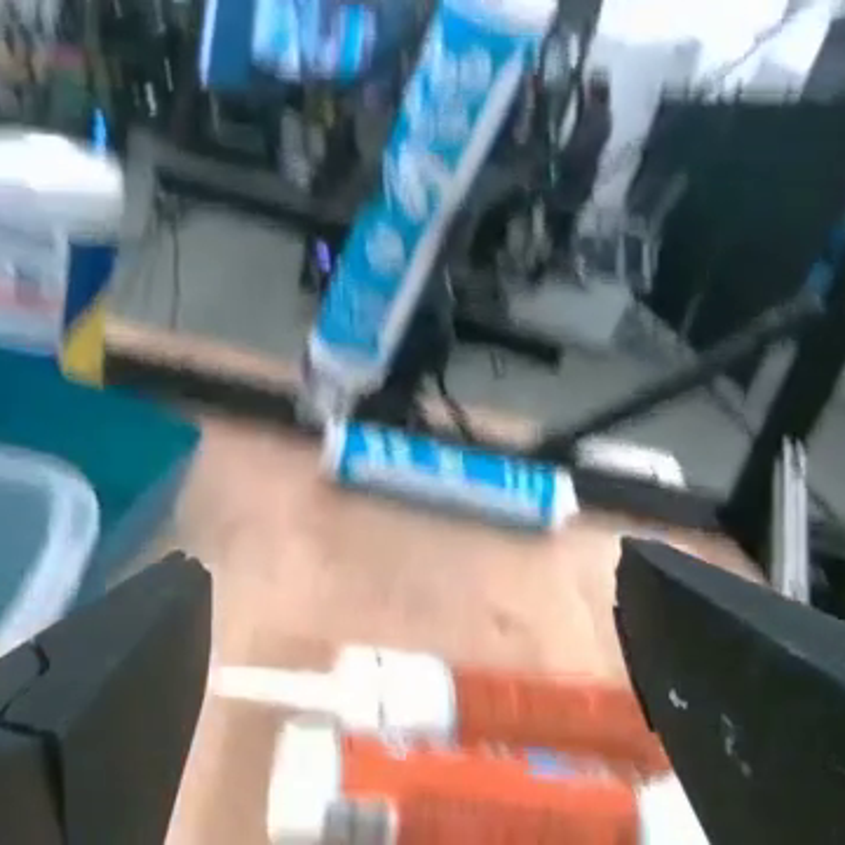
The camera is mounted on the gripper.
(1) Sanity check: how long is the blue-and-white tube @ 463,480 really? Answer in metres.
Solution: 0.216 metres.
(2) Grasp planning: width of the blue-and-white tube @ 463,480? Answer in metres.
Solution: 0.054 metres.
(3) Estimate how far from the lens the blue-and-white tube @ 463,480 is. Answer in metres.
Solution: 0.640 metres.
